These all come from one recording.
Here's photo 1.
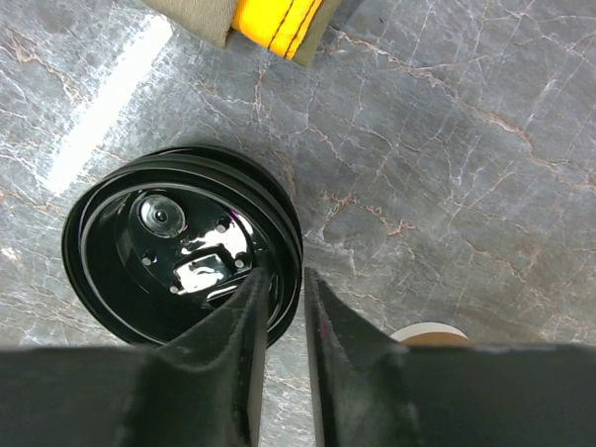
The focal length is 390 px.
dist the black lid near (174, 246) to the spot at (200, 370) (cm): 11.1
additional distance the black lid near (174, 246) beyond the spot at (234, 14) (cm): 2.4
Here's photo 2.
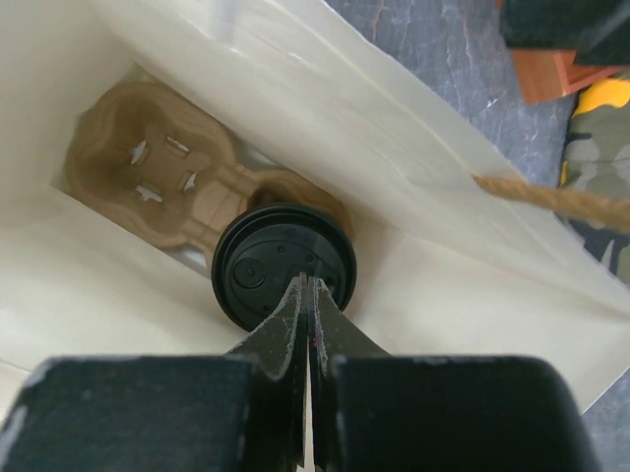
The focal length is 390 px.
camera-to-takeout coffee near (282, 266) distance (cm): 22.3
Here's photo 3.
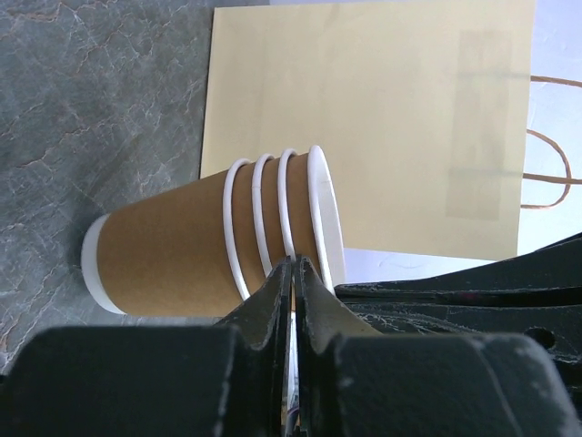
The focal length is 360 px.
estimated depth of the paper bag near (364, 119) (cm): 30.0
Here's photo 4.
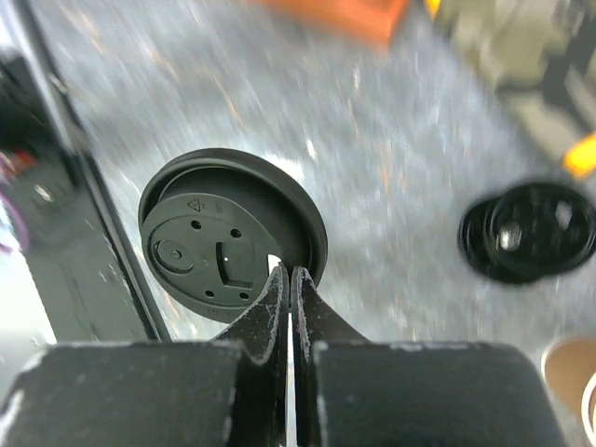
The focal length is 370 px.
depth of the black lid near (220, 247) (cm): 15.6
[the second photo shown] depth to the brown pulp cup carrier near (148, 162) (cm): 31.1
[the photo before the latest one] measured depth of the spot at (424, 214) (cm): 29.0
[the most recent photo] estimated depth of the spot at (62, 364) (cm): 3.3
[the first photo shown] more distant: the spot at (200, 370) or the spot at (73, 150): spot at (73, 150)
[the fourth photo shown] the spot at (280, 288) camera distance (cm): 12.0
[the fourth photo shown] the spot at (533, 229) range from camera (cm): 32.5
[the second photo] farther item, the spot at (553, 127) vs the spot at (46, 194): spot at (553, 127)
